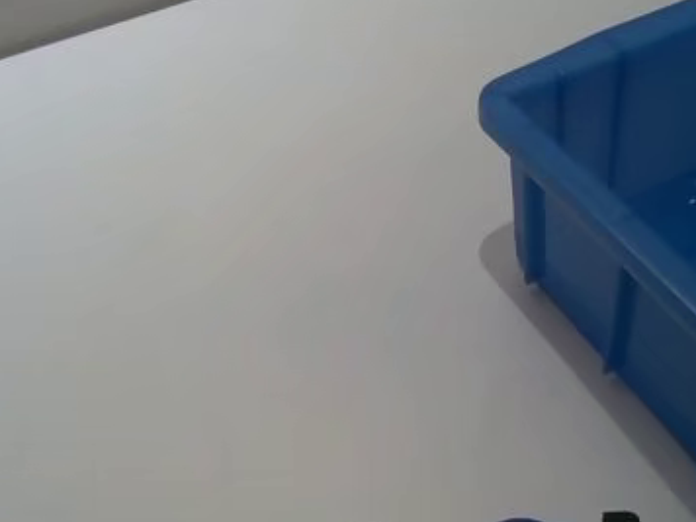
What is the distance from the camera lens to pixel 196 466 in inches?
9.10

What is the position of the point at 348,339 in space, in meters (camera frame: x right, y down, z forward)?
(0.001, 0.026, 0.258)

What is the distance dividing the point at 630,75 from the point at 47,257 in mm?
214

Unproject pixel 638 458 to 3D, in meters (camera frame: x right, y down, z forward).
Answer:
(0.085, 0.058, 0.214)

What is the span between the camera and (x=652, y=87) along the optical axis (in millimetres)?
245

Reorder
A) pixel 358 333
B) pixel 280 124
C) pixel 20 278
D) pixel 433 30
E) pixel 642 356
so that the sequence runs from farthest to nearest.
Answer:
pixel 433 30 → pixel 280 124 → pixel 20 278 → pixel 358 333 → pixel 642 356

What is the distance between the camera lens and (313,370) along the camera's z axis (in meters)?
0.251

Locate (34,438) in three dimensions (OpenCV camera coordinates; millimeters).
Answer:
(-93, 54, 244)

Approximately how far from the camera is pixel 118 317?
273 mm

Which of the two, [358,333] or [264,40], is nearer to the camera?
[358,333]

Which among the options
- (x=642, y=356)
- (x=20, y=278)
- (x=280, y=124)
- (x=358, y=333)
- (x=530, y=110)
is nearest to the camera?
(x=642, y=356)

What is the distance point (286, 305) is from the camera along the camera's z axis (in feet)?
0.884

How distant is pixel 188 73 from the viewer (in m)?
0.369

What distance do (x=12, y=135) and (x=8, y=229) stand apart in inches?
2.34

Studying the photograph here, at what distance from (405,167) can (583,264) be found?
10.9cm

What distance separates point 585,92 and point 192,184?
0.157 m

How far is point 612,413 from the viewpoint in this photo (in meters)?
0.225

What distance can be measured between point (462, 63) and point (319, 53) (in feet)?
0.220

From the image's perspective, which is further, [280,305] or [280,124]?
[280,124]

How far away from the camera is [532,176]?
8.17 inches

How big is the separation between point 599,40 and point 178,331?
0.166 metres

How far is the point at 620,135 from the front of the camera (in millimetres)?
254

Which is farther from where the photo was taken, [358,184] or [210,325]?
[358,184]
